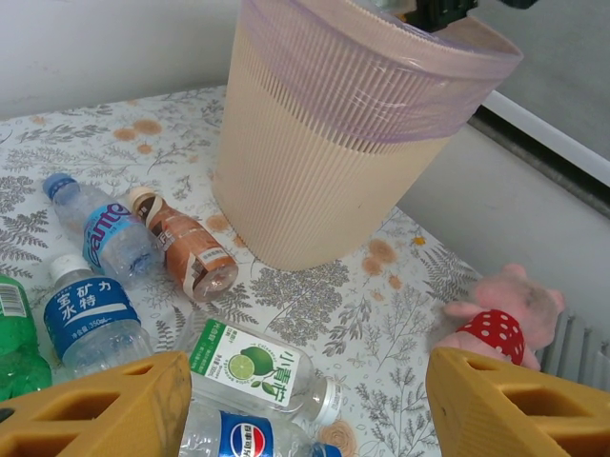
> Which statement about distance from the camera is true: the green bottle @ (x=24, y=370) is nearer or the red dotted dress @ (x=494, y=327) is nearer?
The green bottle is nearer.
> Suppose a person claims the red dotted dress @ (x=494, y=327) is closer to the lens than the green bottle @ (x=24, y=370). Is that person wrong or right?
Wrong.
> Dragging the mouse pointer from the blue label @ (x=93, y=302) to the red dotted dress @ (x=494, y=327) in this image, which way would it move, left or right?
Right.
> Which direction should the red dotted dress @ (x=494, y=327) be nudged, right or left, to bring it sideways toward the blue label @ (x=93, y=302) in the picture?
Left.
